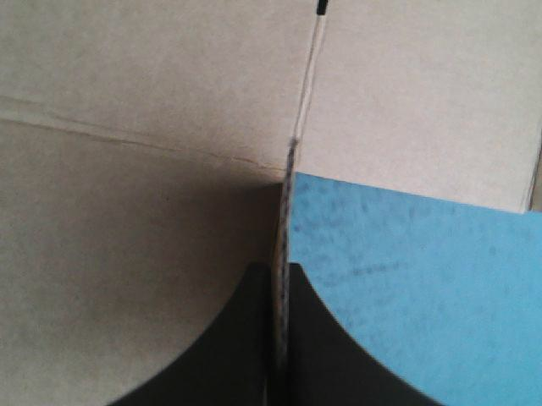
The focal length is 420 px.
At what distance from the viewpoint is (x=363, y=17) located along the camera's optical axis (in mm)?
187

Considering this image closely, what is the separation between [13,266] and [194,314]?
77 millimetres

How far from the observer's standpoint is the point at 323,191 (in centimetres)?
19.9

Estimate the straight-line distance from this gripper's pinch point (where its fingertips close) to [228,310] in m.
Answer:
0.033

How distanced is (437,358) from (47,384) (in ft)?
0.637

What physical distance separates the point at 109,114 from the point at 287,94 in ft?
0.246

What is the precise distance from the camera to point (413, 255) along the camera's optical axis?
0.216 meters

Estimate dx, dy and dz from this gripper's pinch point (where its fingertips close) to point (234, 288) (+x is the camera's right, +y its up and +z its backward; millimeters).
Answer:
(-18, -16, -69)

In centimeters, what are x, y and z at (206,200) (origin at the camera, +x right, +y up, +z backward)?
(-2.8, -0.8, -18.2)

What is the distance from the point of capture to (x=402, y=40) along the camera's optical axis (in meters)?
0.192

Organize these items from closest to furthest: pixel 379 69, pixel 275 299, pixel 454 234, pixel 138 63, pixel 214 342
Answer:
pixel 214 342
pixel 275 299
pixel 138 63
pixel 379 69
pixel 454 234

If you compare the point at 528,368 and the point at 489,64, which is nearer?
the point at 489,64

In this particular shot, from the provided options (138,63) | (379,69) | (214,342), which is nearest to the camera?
(214,342)

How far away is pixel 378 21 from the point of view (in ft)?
0.618

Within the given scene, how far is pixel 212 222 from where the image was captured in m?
0.184

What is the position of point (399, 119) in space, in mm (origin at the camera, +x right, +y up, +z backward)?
(61, 30, -198)

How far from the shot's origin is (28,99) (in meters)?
0.162

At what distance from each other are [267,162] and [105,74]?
7.5cm

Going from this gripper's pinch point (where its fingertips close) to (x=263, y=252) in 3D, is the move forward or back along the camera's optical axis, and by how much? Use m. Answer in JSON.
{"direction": "forward", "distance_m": 0.069}

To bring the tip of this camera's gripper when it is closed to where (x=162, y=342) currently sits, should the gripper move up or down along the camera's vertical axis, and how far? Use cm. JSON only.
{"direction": "down", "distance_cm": 3.9}

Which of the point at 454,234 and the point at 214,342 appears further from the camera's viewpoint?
the point at 454,234

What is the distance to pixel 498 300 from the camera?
0.759ft

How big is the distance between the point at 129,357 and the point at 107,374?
0.041 feet

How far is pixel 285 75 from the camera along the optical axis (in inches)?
7.24

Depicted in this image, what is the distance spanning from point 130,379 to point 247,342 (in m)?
0.136

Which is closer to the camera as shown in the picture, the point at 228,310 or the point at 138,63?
the point at 228,310

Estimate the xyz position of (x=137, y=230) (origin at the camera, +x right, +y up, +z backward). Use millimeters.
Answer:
(-56, -20, -178)
